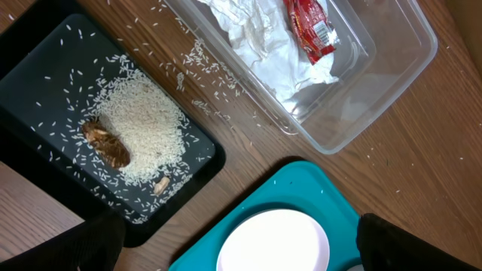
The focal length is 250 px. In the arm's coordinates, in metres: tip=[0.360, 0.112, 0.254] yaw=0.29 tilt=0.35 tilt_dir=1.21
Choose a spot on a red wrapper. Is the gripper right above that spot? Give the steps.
Red wrapper: pixel (312, 27)
Where the gripper would land: (202, 128)
Gap right in the image ≈ 0.143 m
Gap up in the image ≈ 0.136 m
Image right, in the arm's axes = (cos(yaw), sin(yaw)) = (cos(0.29), sin(0.29)) = (0.958, 0.286)
Image up, in the arm's axes = (-sin(yaw), cos(yaw)) = (-0.286, 0.958)
Move = gap right · image right + gap up · image up = 0.143 · (0.958, 0.286) + 0.136 · (-0.286, 0.958) = (0.098, 0.171) m
Target = tip + move = (0.360, 0.112) + (0.098, 0.171) = (0.458, 0.283) m
Length of the move = √(0.098² + 0.171²) = 0.197 m
Lined up (within 0.02 m)? 0.197 ≥ 0.02, so no
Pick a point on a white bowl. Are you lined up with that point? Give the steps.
White bowl: pixel (276, 242)
Where the gripper would land: (202, 128)
Gap right in the image ≈ 0.115 m
Gap up in the image ≈ -0.188 m
Image right, in the arm's axes = (cos(yaw), sin(yaw)) = (cos(0.29), sin(0.29)) = (0.958, 0.286)
Image up, in the arm's axes = (-sin(yaw), cos(yaw)) = (-0.286, 0.958)
Move = gap right · image right + gap up · image up = 0.115 · (0.958, 0.286) + (-0.188) · (-0.286, 0.958) = (0.164, -0.147) m
Target = tip + move = (0.360, 0.112) + (0.164, -0.147) = (0.524, -0.035) m
Length of the move = √(0.164² + (-0.147)²) = 0.220 m
Lined up (within 0.02 m)? 0.220 ≥ 0.02, so no
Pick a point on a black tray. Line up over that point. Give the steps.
Black tray: pixel (25, 89)
Where the gripper would land: (202, 128)
Gap right in the image ≈ -0.209 m
Gap up in the image ≈ 0.052 m
Image right, in the arm's axes = (cos(yaw), sin(yaw)) = (cos(0.29), sin(0.29)) = (0.958, 0.286)
Image up, in the arm's axes = (-sin(yaw), cos(yaw)) = (-0.286, 0.958)
Move = gap right · image right + gap up · image up = -0.209 · (0.958, 0.286) + 0.052 · (-0.286, 0.958) = (-0.215, -0.010) m
Target = tip + move = (0.360, 0.112) + (-0.215, -0.010) = (0.145, 0.102) m
Length of the move = √((-0.215)² + (-0.010)²) = 0.215 m
Lined up already (within 0.02 m)? 0.215 ≥ 0.02, so no
